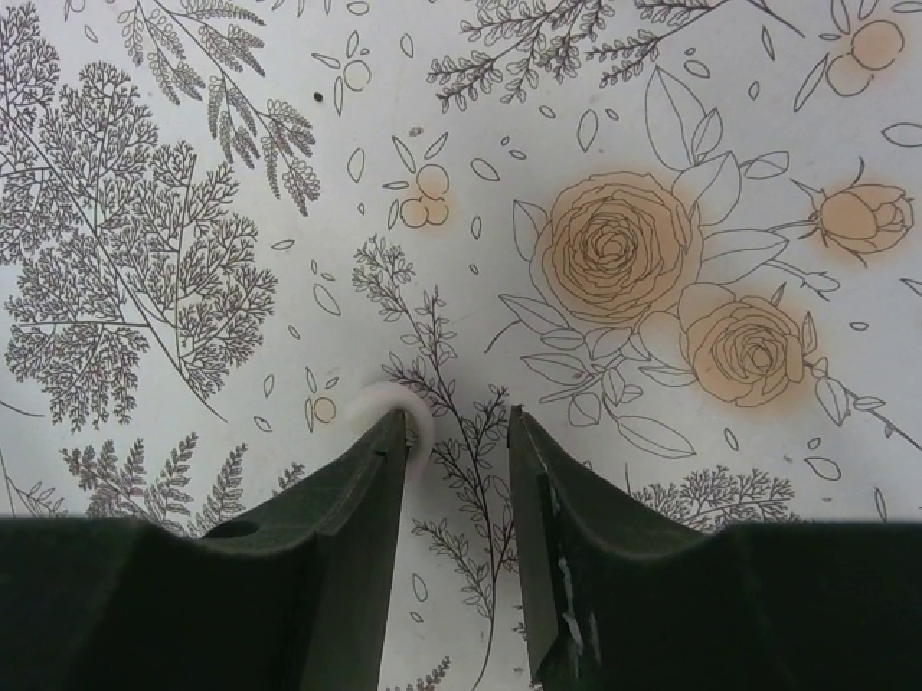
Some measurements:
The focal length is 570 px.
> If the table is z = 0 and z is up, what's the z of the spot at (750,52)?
0 millimetres
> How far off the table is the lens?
150 millimetres
